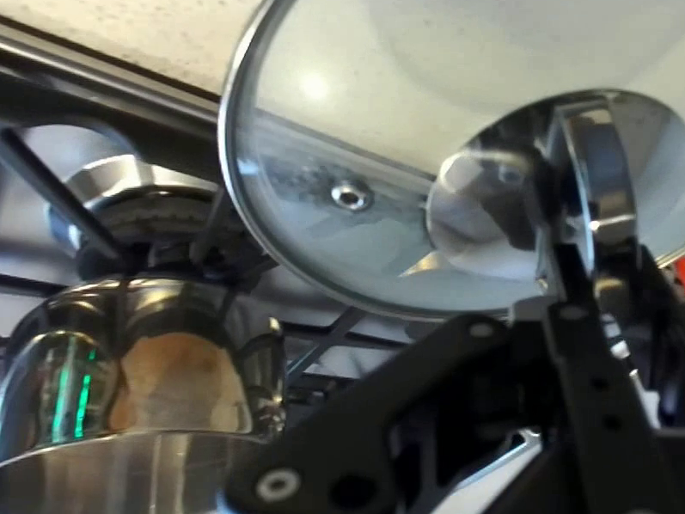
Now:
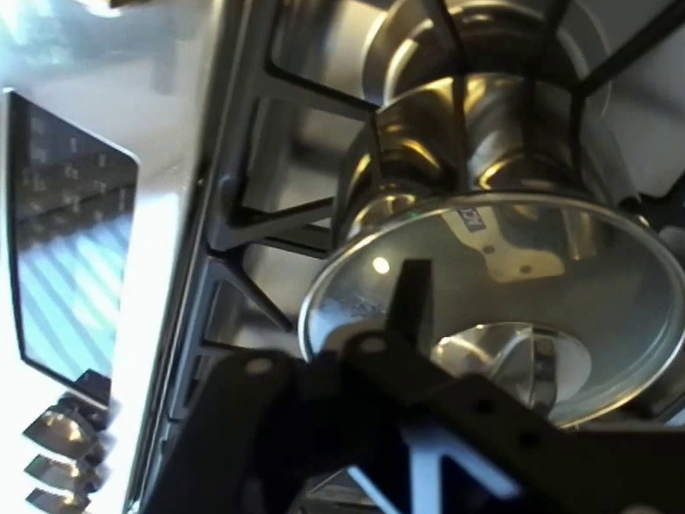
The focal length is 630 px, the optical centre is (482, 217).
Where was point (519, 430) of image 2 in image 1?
on the gripper
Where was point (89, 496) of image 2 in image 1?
out of view
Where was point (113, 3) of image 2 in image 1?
out of view
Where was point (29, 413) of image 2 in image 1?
out of view
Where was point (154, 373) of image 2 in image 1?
out of view
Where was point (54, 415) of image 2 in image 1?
out of view
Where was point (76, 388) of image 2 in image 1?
out of view
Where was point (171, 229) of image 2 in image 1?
out of view
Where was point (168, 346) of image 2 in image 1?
out of view
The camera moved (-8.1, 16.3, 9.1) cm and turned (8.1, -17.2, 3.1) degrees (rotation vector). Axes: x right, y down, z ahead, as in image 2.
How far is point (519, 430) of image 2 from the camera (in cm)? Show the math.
Match in image 1: it moves with the camera, so can't triangulate
Depth by eye ≈ 8.7 cm
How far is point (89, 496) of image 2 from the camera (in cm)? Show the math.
Match in image 1: out of view, so can't triangulate
Depth by eye ≈ 65.3 cm
